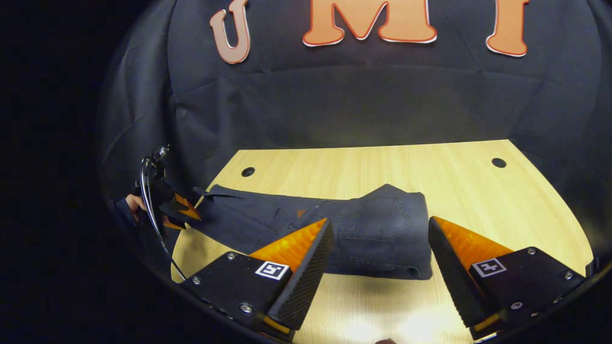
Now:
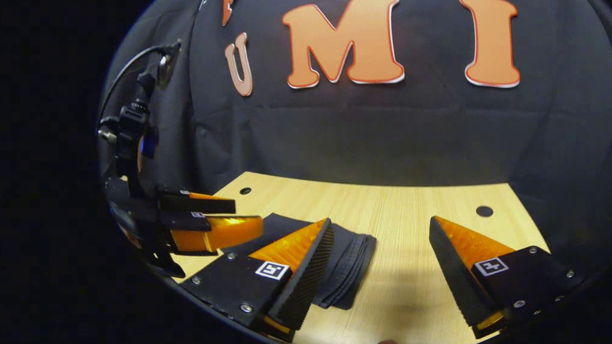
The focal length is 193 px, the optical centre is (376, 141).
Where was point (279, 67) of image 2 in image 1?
[293, 25]
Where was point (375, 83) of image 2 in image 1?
[406, 42]
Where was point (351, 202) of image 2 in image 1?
[378, 164]
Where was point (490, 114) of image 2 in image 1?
[500, 79]
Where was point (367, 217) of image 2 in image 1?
[399, 177]
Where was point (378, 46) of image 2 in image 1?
[413, 9]
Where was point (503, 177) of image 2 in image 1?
[505, 134]
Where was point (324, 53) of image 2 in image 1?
[353, 11]
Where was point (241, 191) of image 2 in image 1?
[242, 173]
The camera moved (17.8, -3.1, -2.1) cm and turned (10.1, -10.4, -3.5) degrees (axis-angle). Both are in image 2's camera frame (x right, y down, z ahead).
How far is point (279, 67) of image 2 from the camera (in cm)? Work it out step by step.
Same point in image 1: (293, 25)
Lens distortion: too large to triangulate
Depth ≈ 52.9 cm
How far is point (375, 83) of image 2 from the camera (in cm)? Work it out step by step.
Same point in image 1: (406, 42)
Lens distortion: too large to triangulate
Depth ≈ 48.6 cm
